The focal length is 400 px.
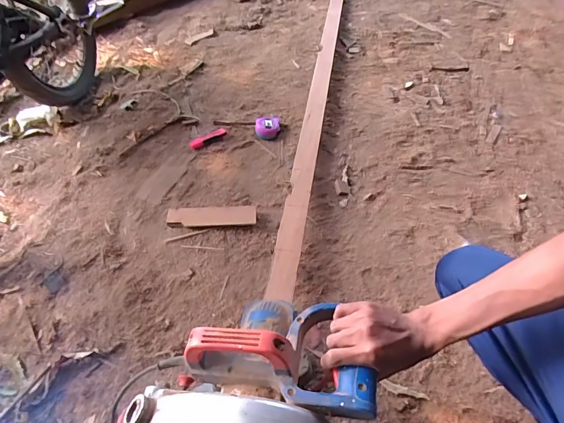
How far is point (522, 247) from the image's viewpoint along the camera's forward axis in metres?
0.877

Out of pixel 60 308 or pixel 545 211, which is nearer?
pixel 60 308

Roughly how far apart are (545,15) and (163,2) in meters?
1.499

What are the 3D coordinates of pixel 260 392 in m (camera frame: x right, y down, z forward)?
(-0.026, 0.220, 0.488)

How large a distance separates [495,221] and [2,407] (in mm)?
1030

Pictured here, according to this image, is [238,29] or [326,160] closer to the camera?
[326,160]

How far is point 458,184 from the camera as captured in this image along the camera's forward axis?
3.315 ft

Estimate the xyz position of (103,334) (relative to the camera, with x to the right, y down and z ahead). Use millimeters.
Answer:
(-330, 229, 740)

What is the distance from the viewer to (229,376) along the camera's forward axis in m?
0.493

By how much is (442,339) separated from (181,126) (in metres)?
0.894

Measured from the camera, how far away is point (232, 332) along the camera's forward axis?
18.53 inches

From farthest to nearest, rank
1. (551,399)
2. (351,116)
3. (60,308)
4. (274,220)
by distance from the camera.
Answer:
(351,116) → (274,220) → (60,308) → (551,399)

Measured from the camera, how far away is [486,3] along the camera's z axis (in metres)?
1.629

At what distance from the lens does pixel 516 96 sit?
1267 millimetres

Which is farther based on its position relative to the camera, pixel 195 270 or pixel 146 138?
pixel 146 138

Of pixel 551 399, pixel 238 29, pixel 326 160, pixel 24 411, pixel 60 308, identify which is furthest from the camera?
pixel 238 29

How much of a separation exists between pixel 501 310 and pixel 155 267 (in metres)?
0.649

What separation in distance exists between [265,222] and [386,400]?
17.16 inches

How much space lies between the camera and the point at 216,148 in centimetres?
107.0

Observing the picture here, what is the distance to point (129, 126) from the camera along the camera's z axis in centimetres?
113.2

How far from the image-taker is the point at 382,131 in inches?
44.85

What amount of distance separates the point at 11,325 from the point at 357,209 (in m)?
0.748

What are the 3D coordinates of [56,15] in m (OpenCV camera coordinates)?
(-0.592, -0.514, 1.047)
